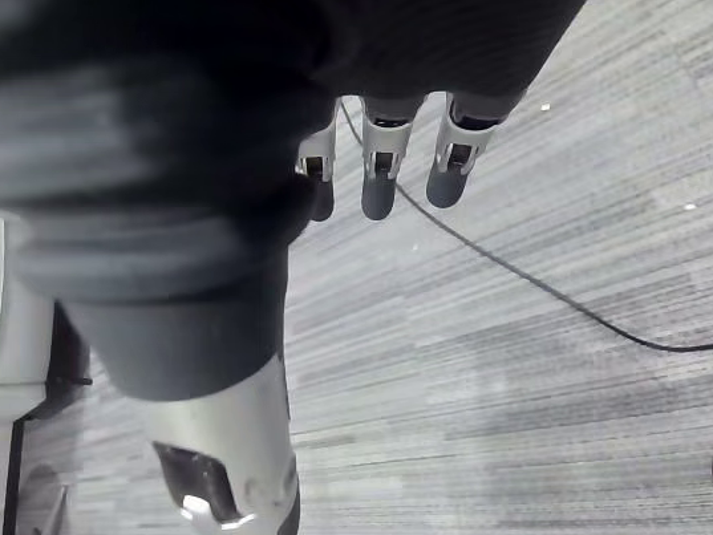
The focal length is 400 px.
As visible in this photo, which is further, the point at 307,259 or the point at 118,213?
the point at 307,259

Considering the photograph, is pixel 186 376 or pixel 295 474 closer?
pixel 186 376

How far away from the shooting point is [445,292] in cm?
69.7

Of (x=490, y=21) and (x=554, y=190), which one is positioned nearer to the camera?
(x=490, y=21)

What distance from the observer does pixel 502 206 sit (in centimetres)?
67.6

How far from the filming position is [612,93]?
62.1 cm

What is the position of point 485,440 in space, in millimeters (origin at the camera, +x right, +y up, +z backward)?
(192, -258, -606)

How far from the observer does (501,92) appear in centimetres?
9.9

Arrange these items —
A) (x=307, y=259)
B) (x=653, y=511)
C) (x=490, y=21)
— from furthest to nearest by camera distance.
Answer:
(x=307, y=259) → (x=653, y=511) → (x=490, y=21)

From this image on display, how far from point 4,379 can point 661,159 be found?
69.50 inches

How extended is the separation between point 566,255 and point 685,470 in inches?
11.60

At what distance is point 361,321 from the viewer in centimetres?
78.8

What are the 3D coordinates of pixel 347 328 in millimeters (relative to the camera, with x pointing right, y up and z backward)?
(-20, -123, -805)

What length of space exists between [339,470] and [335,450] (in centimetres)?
3.6

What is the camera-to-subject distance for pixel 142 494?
1117 millimetres

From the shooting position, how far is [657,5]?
0.614m

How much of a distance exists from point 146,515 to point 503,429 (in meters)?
1.062

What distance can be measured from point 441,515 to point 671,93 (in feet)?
2.251

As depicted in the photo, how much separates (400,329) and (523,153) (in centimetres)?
35.5

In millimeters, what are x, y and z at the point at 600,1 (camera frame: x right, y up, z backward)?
(376, 410, -661)

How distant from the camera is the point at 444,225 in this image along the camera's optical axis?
72.8cm

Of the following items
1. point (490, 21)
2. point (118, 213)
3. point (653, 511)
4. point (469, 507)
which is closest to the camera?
point (118, 213)

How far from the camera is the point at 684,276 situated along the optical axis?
0.527m
